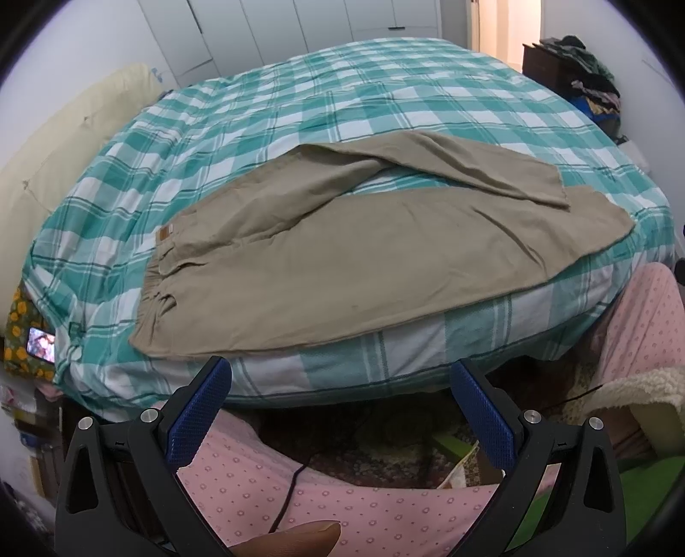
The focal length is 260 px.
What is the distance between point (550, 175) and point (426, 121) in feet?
1.047

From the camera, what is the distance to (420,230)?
14.57 inches

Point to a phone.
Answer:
[41,345]

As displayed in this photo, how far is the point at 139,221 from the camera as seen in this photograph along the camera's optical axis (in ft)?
1.779

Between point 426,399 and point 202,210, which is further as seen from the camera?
point 426,399

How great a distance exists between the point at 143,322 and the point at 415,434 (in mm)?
702

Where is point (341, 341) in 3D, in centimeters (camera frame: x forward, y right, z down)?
(30.6, 0.2, 6.8)

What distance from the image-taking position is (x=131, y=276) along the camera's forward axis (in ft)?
1.498

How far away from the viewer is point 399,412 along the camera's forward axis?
26.50 inches

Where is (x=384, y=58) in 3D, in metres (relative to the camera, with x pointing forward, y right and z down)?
(0.859, 0.203, -1.013)

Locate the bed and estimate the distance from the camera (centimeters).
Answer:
(342, 94), 69.0 centimeters

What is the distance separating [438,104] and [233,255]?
649 millimetres

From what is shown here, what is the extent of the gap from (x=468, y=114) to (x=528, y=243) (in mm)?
455

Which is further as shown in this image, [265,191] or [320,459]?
[320,459]

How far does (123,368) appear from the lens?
1.125 ft

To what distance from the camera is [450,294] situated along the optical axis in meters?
0.294

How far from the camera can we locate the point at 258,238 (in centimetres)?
43.1

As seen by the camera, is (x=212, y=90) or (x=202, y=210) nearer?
(x=202, y=210)

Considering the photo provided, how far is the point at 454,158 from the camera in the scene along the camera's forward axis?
1.343ft
